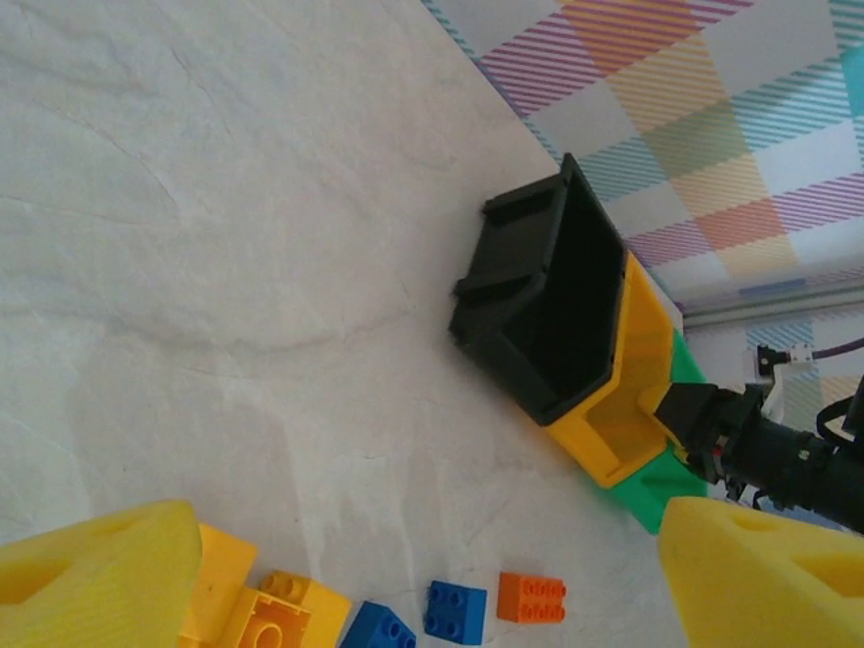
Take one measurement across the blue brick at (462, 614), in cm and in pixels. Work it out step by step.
Actual span ≈ 3.6 cm
Opposite edges: (427, 608), (484, 619)
Apparent span = √((484 − 427)² + (619 − 608)²) = 58 px
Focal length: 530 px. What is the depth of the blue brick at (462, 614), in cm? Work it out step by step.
Distance from the camera = focal length × actual span / apparent span = 530 × 3.6 / 58 = 32.9 cm
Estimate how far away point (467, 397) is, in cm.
40.2
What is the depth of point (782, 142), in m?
0.556
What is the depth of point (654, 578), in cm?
60.8
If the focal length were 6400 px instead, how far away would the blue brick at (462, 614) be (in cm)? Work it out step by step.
Distance from the camera = focal length × actual span / apparent span = 6400 × 3.6 / 58 = 397.2 cm
